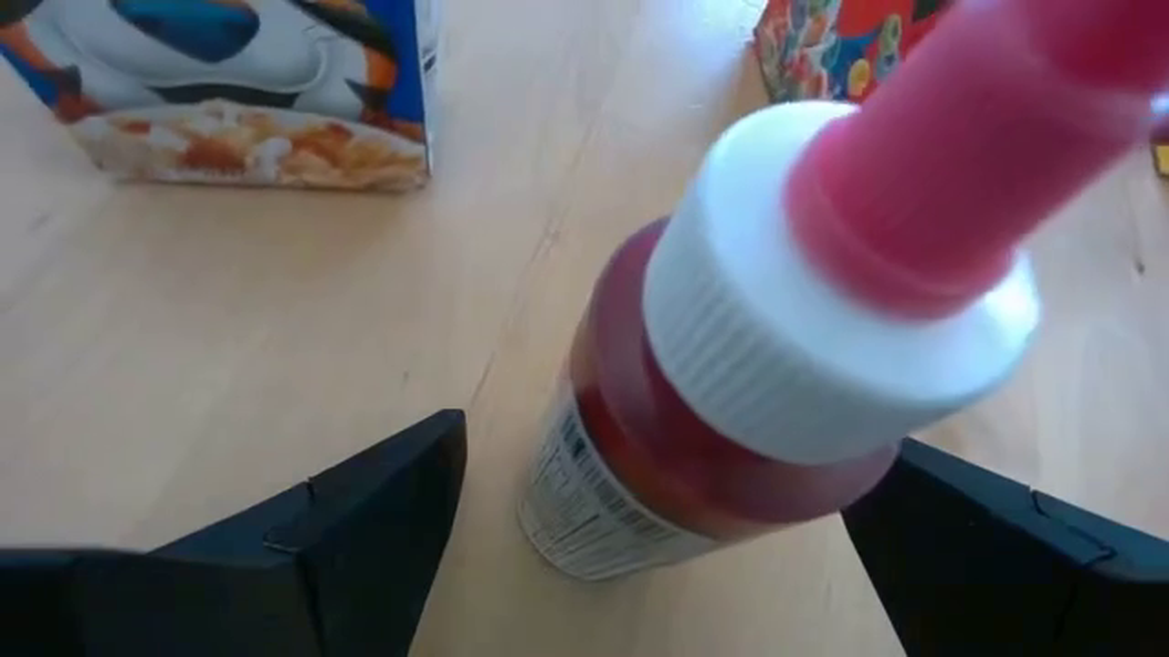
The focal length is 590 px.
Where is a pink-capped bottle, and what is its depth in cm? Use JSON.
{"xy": [813, 312], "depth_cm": 3.9}
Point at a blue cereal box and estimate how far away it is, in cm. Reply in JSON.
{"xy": [232, 92], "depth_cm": 11.7}
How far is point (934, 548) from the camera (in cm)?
7.7
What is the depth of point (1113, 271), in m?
0.19
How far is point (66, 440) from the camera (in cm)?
11.1
